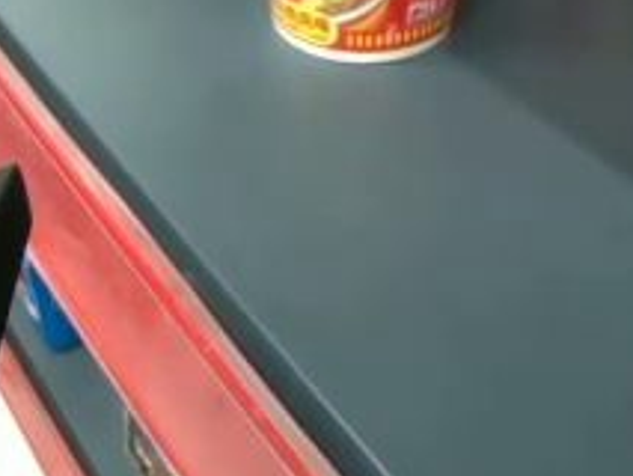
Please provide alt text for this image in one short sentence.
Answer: A mostly empty grey shelf with red edging and one colourful container at the top.
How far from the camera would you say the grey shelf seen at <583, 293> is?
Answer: It's 29.5 cm away.
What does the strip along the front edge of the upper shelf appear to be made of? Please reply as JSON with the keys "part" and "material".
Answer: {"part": "front edge strip", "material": "plastic or painted metal"}
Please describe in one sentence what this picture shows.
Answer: The picture shows a close view of a dark grey shelf with a red front edge, a red and yellow container partly visible at the top, and a blue object on a lower level at the left.
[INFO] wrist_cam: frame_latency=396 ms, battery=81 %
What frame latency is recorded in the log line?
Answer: 396 ms
